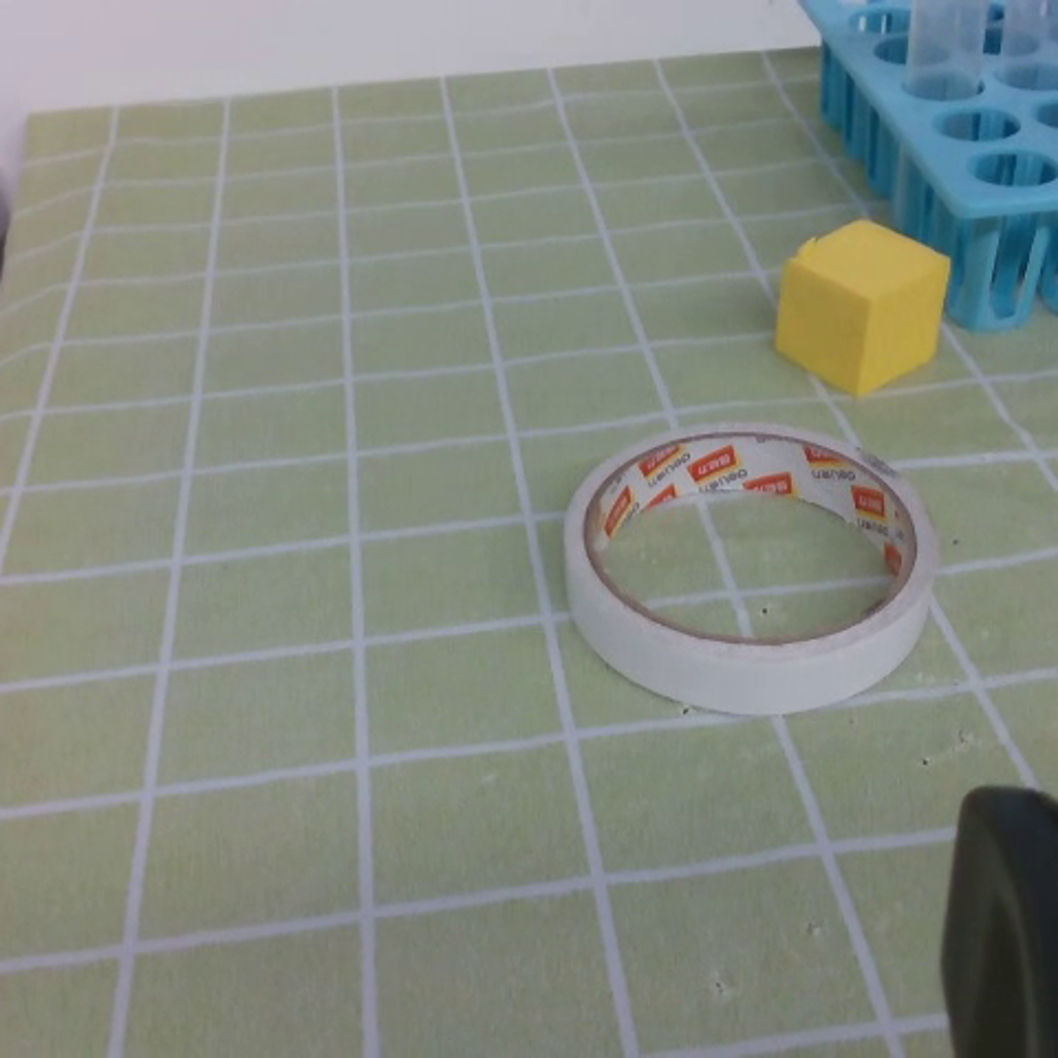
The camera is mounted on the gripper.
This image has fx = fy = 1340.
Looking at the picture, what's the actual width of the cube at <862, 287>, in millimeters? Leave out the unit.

57

